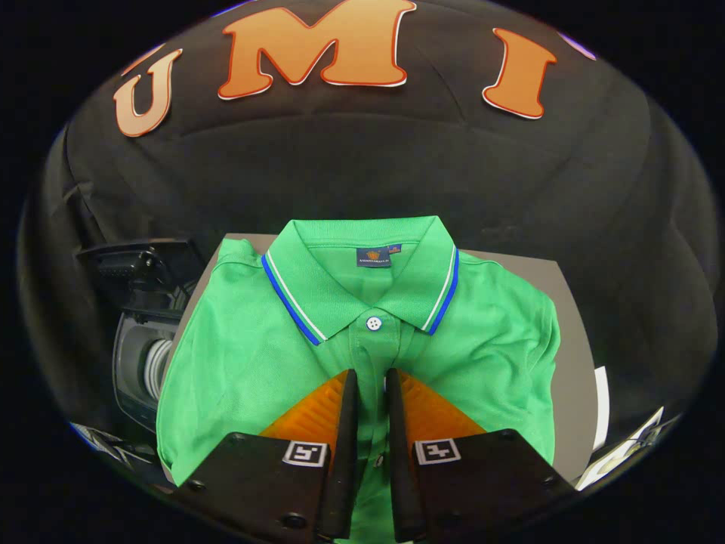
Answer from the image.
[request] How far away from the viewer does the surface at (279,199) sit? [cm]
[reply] 57.8 centimetres.
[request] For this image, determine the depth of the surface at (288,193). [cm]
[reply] 56.3 centimetres.
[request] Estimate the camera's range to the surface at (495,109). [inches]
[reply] 13.2 inches.
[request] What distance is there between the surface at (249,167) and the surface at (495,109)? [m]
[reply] 0.584 metres.
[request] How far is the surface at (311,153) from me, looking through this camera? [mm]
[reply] 472 millimetres.
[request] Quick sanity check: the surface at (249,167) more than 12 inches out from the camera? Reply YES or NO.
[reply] YES.
